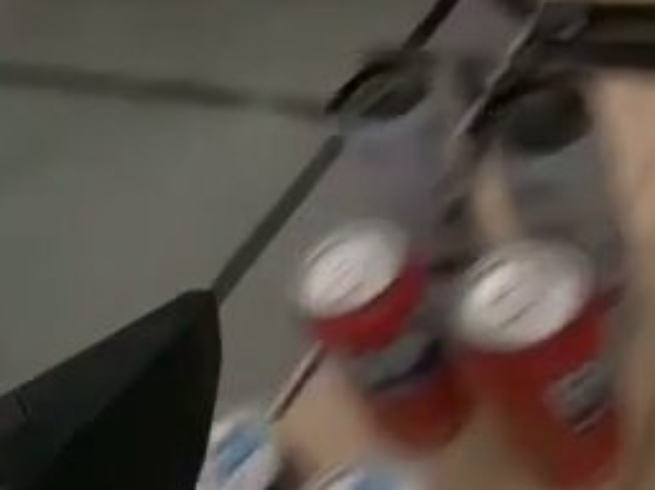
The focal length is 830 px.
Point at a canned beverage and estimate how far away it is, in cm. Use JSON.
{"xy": [528, 315], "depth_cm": 33.7}
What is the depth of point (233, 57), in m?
2.682
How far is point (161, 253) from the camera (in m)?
2.049
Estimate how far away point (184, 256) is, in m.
2.013
